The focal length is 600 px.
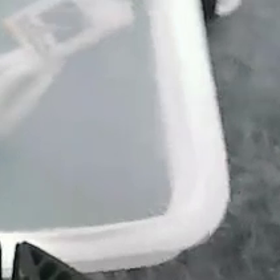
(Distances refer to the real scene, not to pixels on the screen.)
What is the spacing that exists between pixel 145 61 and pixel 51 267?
0.429 feet

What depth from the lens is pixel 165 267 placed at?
0.21 meters

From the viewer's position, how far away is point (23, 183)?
209mm

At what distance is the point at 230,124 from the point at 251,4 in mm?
56

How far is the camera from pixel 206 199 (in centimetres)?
16.9

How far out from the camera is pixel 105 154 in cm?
21.9

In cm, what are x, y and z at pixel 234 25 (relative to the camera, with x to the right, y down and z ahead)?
(3.8, -4.6, 25.4)

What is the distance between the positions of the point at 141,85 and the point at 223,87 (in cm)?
3.3

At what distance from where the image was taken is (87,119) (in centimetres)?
22.2

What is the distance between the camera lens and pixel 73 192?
0.21 meters

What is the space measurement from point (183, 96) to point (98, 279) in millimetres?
70

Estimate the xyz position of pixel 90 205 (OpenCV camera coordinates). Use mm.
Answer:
(-17, 23, 210)

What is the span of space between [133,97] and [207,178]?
0.07 metres

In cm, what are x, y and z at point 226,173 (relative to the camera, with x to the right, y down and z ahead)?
(2.4, 0.9, 17.5)

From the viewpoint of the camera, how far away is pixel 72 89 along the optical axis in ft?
0.74

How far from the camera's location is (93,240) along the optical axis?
16.2cm

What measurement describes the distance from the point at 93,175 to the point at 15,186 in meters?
0.03

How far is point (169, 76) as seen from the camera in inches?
7.49
